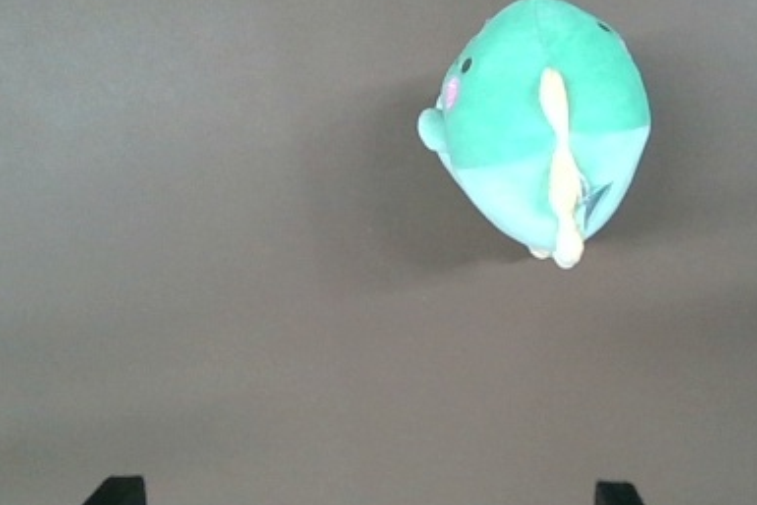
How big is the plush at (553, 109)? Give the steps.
True size ≈ 10.9 cm
Opposite edges: (480, 210), (613, 29)
Apparent size = √((613 − 480)² + (210 − 29)²) = 225 px
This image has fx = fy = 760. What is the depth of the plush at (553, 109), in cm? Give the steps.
Distance from the camera = focal length × true size / apparent size = 760 × 10.9 / 225 = 36.8 cm
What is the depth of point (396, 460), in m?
0.57
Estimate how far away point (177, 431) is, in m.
0.58
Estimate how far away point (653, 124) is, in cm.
52.2
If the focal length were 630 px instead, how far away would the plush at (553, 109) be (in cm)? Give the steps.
Distance from the camera = focal length × true size / apparent size = 630 × 10.9 / 225 = 30.5 cm
